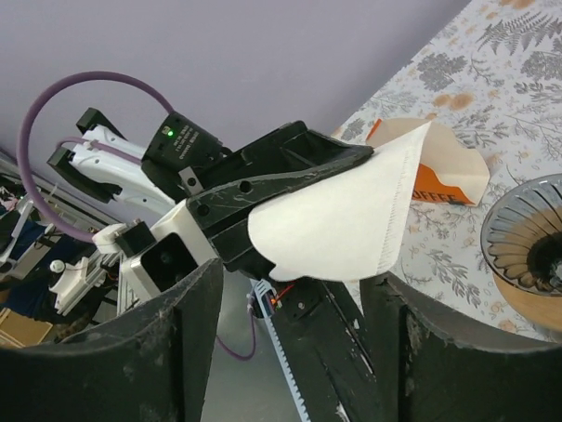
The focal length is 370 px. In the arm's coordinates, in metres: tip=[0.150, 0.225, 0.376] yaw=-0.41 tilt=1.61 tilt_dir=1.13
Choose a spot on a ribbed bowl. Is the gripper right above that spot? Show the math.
Ribbed bowl: pixel (537, 231)
Going straight down, the gripper lands at: (301, 275)
Gap right in the picture ≈ 0.103 m
Gap up in the picture ≈ 0.127 m
Picture right, in the arm's axes = (cos(yaw), sin(yaw)) = (cos(-0.41), sin(-0.41)) = (0.917, -0.399)
Picture up, in the arm's axes = (-sin(yaw), cos(yaw)) = (0.399, 0.917)
Move = gap right × picture right + gap up × picture up = 0.103 × (0.917, -0.399) + 0.127 × (0.399, 0.917) = (0.145, 0.075) m
Goal = tip + move = (0.150, 0.225) + (0.145, 0.075) = (0.295, 0.300) m
Length of the move = √(0.145² + 0.075²) = 0.163 m
Lined up (within 0.02 m)? 0.163 ≥ 0.02, so no
